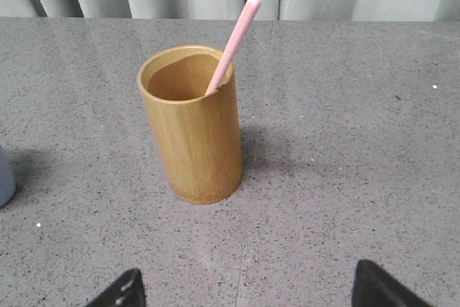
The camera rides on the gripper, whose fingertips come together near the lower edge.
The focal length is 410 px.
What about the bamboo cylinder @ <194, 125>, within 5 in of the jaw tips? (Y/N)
N

